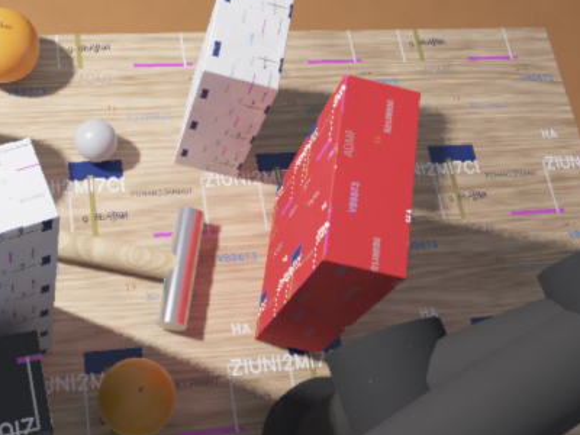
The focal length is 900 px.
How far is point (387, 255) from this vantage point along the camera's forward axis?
635 mm

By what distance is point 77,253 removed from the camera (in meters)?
0.777

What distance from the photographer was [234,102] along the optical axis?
2.442 feet

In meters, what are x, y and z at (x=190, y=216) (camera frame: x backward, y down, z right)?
(-0.813, -0.001, -0.091)

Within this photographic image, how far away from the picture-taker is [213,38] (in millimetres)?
720

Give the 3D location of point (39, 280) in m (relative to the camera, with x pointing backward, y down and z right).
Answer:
(-0.574, 0.041, -0.163)

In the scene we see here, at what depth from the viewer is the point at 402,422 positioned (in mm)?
554

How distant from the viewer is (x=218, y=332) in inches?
31.71

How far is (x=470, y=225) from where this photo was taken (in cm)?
91.6

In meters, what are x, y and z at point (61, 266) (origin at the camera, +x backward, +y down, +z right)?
(-0.791, 0.044, -0.205)

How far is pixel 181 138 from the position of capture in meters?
0.812

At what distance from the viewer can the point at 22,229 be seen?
0.482 metres
